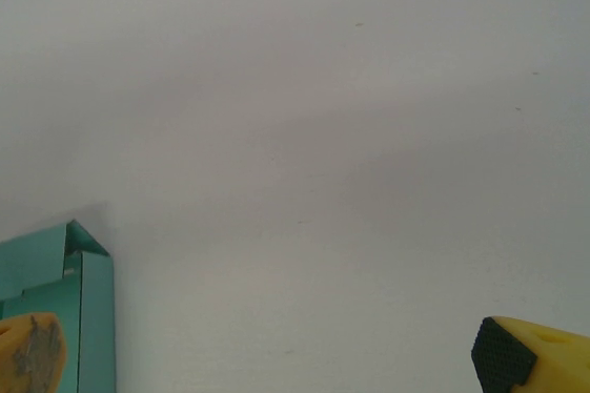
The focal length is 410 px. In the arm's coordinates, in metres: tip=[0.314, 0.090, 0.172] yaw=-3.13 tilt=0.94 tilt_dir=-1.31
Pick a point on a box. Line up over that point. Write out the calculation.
Box: at (85, 290)
Going straight down, the gripper lands at: (359, 362)
Offset right in the image: about -0.171 m
Offset up in the image: about 0.045 m
Image right, in the arm's axes = (cos(yaw), sin(yaw)) = (cos(-3.13), sin(-3.13)) = (-1.000, -0.012)
Image up, in the arm's axes = (-sin(yaw), cos(yaw)) = (0.012, -1.000)
Move = offset right * image right + offset up * image up = -0.171 * (-1.000, -0.012) + 0.045 * (0.012, -1.000) = (0.172, -0.043) m
Goal = tip + move = (0.314, 0.090) + (0.172, -0.043) = (0.486, 0.047) m
Length of the move = sqrt(0.172^2 + (-0.043)^2) = 0.177 m
Lined up before the move (within 0.02 m)? 0.177 >= 0.02, so no
